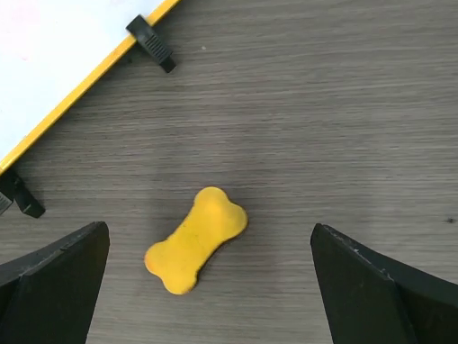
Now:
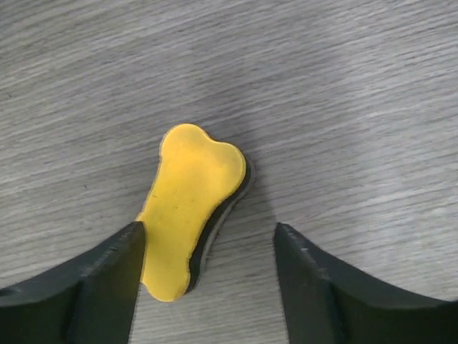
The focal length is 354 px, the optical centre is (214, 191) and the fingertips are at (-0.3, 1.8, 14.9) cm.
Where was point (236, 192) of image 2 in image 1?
[236, 235]
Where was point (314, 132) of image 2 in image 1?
[288, 210]
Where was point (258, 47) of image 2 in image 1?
[266, 150]
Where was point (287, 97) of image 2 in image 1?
[277, 184]
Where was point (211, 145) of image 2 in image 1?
[227, 204]
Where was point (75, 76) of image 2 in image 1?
[150, 137]
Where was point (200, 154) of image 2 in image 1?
[219, 207]
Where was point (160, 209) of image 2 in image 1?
[186, 234]
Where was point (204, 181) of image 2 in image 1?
[219, 224]
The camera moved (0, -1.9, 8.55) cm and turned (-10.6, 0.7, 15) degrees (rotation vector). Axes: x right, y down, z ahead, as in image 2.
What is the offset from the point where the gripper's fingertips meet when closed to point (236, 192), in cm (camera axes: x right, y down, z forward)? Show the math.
Match in image 1: (236, 235)
Lens distortion: small
Corrected for the turn = (236, 235) rotated by (10.6, -0.7, -15) degrees = (234, 163)
Parallax in y = 163 − 192 = -29 px
Pixels from centre = 163 − 191 = -28 px
Depth = (focal length × move down − pixels from centre × move ahead) ÷ parallax = (354 × (-1.9) − (-28) × 8.55) ÷ (-29) = (-672.6 − (-239.4)) ÷ (-29) = -433.2 ÷ (-29) = 14.9 cm
Right of the camera = (x − centre x) × depth ÷ focal length = (236 − 214) × 14.9 ÷ 354 = 0.9 cm
Down from the camera = (y − centre y) × depth ÷ focal length = (192 − 191) × 14.9 ÷ 354 = 0.0 cm
Offset = (right, down, depth) − fingertips = (0.9, 0.0, 14.9) − (-0.3, 1.8, 14.9) = (1.2, -1.8, 0.0) cm
Between the fingers? maybe
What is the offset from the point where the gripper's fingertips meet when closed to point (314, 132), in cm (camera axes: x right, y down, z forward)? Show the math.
Match in image 1: (288, 210)
Lens distortion: small
Corrected for the turn = (288, 210) rotated by (10.6, -0.7, -15) degrees = (278, 125)
Parallax in x = 278 − 314 = -36 px
Pixels from centre = 278 − 214 = 64 px
Depth = (focal length × move right − pixels from centre × move ahead) ÷ parallax = (354 × 0 − 64 × 8.55) ÷ (-36) = (0 − 547.2) ÷ (-36) = -547.2 ÷ (-36) = 15.2 cm
Right of the camera = (x − centre x) × depth ÷ focal length = (314 − 214) × 15.2 ÷ 354 = 4.3 cm
Down from the camera = (y − centre y) × depth ÷ focal length = (132 − 191) × 15.2 ÷ 354 = -2.5 cm
Offset = (right, down, depth) − fingertips = (4.3, -2.5, 15.2) − (-0.3, 1.8, 14.9) = (4.6, -4.3, 0.3) cm
Between the fingers? no
